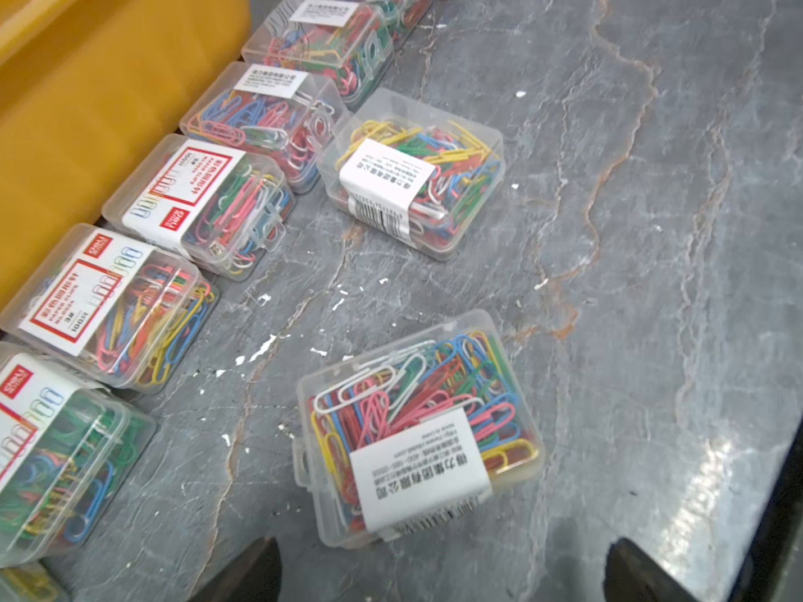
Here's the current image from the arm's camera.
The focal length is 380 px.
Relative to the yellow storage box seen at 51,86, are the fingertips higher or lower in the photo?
lower
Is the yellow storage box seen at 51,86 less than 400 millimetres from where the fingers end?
yes
